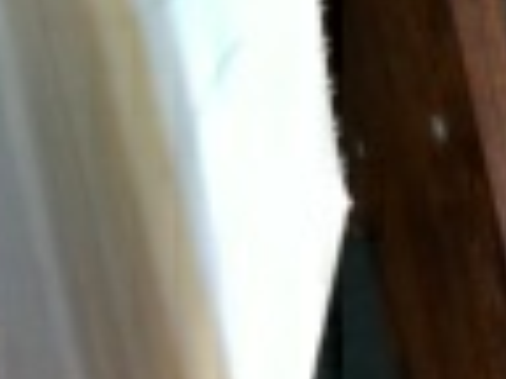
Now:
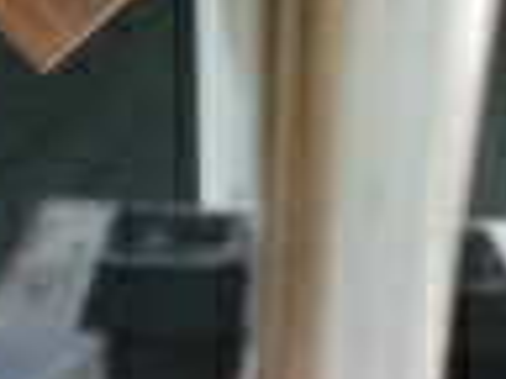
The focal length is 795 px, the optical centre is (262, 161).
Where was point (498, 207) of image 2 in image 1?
out of view
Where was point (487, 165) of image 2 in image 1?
out of view
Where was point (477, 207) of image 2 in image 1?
out of view
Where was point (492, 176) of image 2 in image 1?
out of view
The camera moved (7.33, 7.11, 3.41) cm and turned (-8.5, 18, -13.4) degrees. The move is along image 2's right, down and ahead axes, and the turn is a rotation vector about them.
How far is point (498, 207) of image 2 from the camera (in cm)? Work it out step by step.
Match in image 1: out of view, so can't triangulate
Estimated depth ≈ 67.8 cm
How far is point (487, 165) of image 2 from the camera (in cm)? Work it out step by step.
Match in image 1: out of view, so can't triangulate
Estimated depth ≈ 66.6 cm
